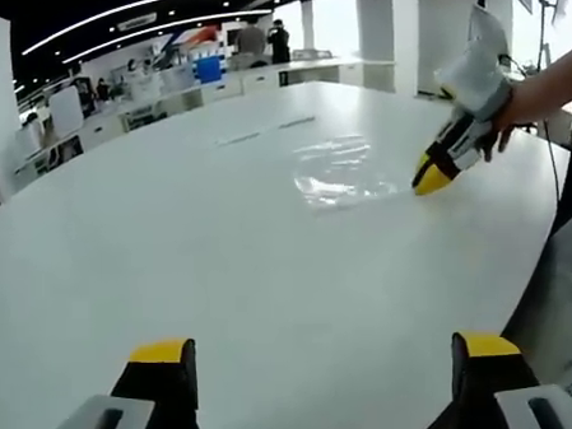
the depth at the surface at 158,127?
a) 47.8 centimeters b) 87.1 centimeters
b
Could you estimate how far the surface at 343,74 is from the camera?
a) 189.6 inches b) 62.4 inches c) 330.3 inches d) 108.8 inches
d
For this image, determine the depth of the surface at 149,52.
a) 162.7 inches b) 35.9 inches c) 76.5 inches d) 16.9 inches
a
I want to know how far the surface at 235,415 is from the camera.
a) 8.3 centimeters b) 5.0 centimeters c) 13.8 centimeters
c
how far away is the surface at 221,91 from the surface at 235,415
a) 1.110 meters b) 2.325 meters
b
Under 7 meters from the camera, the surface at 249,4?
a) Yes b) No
a
